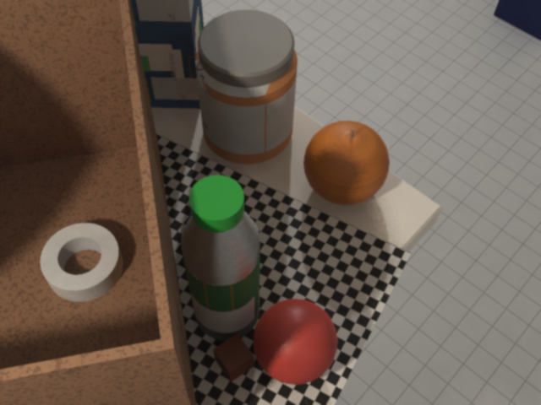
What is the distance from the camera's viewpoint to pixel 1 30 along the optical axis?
43.3 centimetres

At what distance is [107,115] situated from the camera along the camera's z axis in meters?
0.520

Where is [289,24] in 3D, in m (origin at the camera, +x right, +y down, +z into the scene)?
(0.058, -0.545, 1.973)

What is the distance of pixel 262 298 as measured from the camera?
0.485 m

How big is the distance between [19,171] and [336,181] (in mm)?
266

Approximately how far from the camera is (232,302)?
1.359 feet

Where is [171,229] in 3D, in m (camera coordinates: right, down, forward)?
(-0.079, 0.021, 0.517)

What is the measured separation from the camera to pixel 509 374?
54.16 inches

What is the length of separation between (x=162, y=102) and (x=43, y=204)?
0.140 m

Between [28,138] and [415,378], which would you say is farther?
[415,378]

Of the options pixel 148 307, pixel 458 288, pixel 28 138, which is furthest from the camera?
pixel 458 288

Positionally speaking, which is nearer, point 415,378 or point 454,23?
point 415,378

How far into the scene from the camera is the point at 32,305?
1.559 feet

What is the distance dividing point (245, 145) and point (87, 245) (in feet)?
0.484

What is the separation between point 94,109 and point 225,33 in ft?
0.395

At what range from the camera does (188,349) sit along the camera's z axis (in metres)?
0.460

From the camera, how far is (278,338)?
1.351ft
